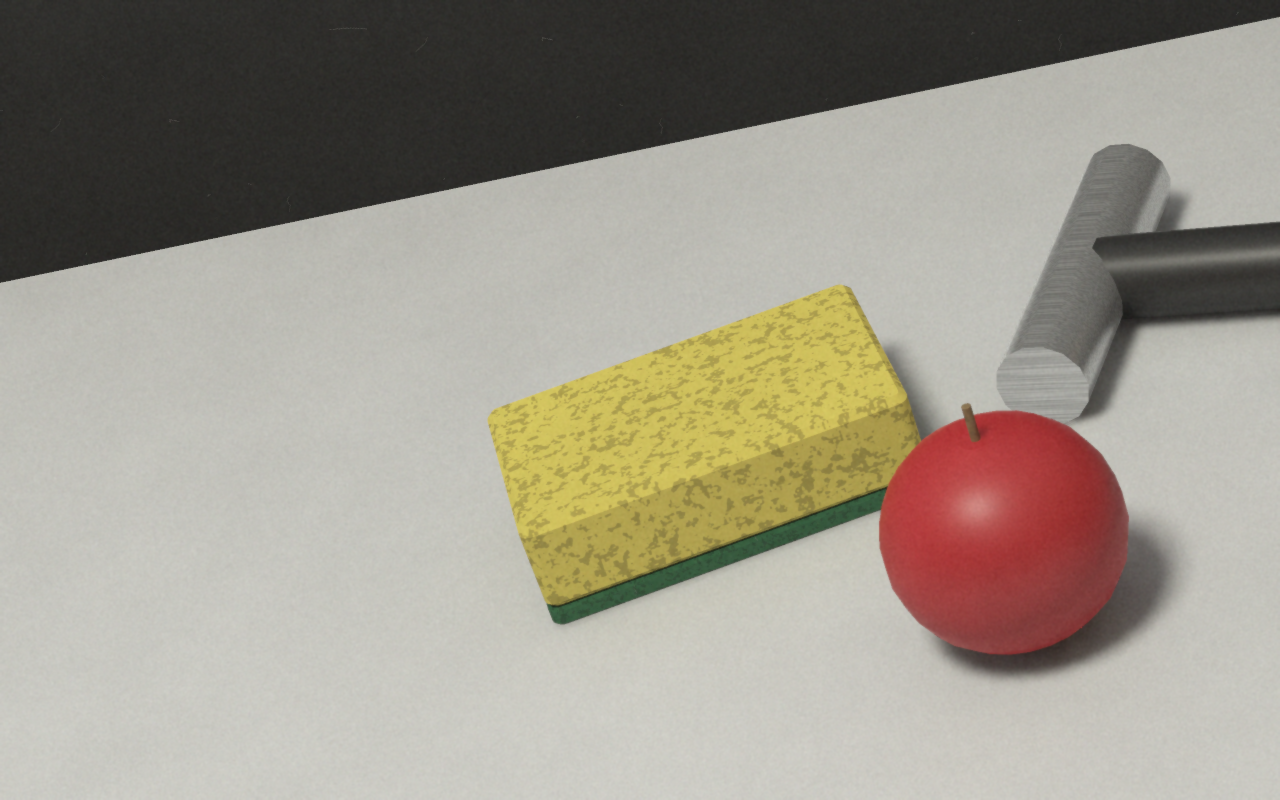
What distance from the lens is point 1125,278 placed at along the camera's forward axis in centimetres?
91.8

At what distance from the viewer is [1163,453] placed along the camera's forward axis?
87.3cm

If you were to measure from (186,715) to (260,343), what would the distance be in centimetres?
21.1

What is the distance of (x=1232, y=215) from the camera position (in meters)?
0.967

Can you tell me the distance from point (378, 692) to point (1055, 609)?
20.5 cm

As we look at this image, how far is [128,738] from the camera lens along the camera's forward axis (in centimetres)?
91.0

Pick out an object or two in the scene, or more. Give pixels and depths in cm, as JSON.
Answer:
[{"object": "hammer", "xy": [1125, 280], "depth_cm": 91.8}]

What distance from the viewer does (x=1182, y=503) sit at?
851 millimetres

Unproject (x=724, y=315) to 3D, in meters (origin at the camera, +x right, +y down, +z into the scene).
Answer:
(0.027, -0.027, 1.010)

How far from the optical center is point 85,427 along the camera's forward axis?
107.7cm

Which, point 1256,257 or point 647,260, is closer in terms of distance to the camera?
point 1256,257

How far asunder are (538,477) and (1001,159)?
0.752 ft

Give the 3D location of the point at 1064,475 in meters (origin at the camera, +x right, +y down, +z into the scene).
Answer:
(0.105, 0.019, 0.788)

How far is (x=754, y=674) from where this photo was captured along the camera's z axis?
84.4 centimetres

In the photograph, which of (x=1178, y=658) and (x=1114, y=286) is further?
(x=1114, y=286)

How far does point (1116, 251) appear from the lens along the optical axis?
36.26 inches

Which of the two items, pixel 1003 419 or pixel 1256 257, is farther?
pixel 1256 257

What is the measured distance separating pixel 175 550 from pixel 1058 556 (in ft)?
1.058
